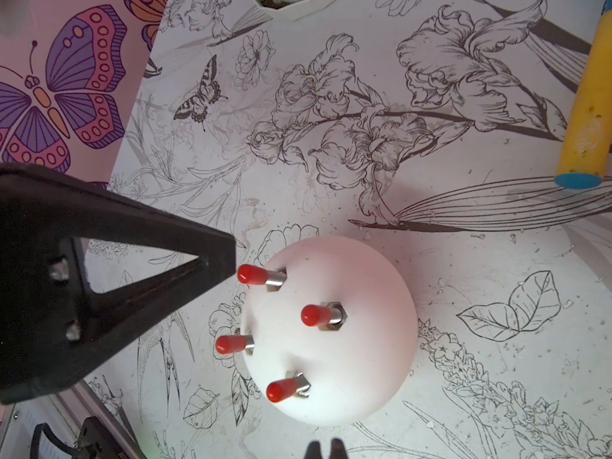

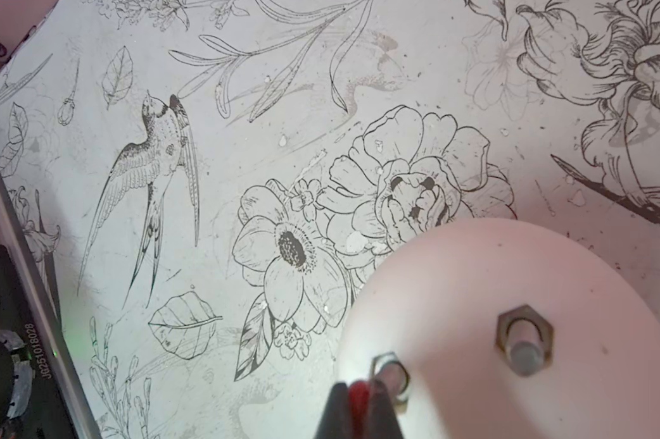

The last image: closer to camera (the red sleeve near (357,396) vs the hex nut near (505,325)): the red sleeve
